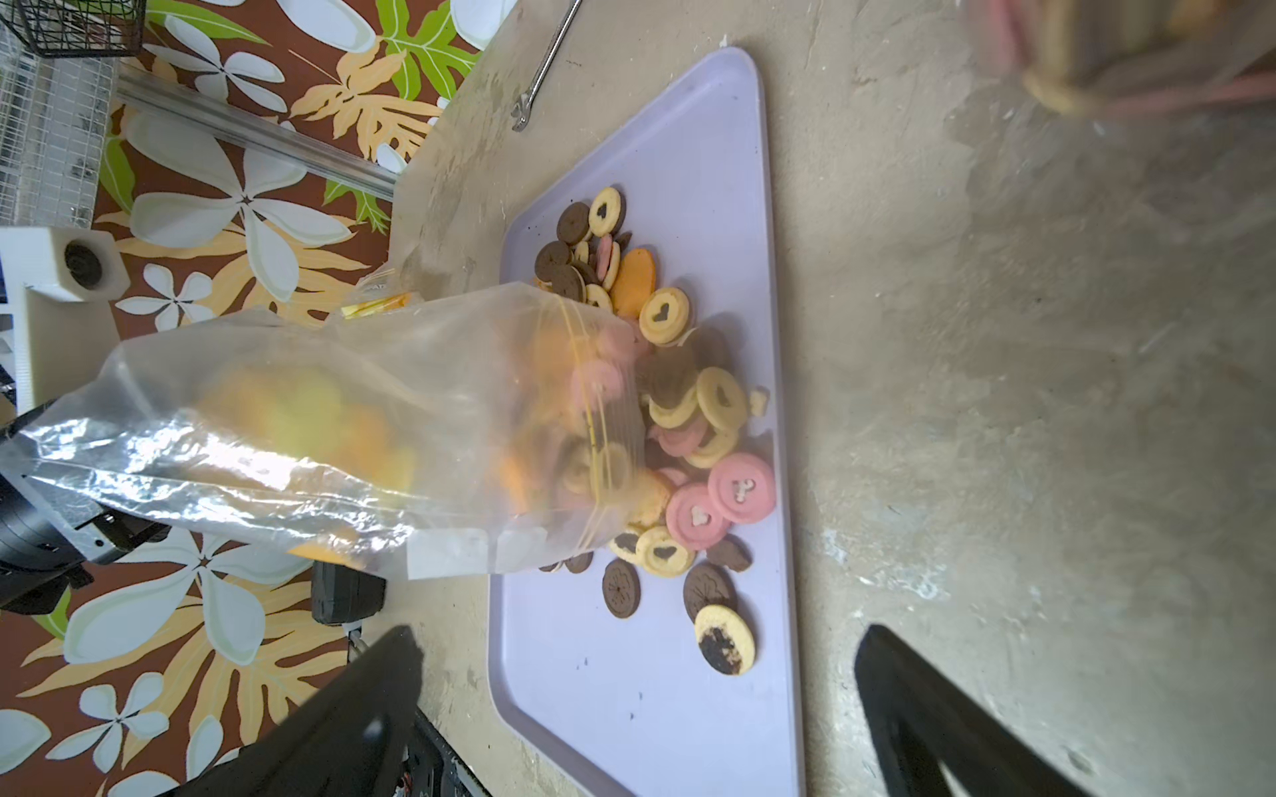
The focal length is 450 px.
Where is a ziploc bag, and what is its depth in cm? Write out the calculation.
Position in the image: (423, 441)
Opposite edges: (325, 325), (350, 566)
Apparent size = √((350 − 325)² + (566 − 325)²) = 242 px
Real size ≈ 9.4 cm
Depth = focal length × real size / apparent size = 450 × 9.4 / 242 = 17.5 cm
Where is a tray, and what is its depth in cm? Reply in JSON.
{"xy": [609, 693], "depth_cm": 27.2}
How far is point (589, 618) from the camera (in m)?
0.290
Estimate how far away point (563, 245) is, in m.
0.319
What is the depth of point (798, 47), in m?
0.218
